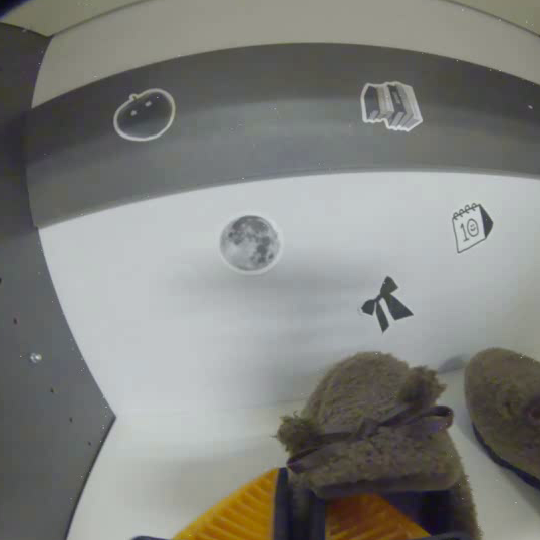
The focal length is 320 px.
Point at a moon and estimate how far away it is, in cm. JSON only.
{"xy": [250, 243], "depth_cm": 21.9}
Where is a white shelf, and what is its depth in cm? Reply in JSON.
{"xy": [163, 465], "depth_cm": 21.3}
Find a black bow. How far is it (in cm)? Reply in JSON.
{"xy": [390, 302], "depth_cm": 24.9}
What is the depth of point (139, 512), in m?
0.165
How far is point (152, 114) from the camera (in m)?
0.170
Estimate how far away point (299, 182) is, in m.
0.203
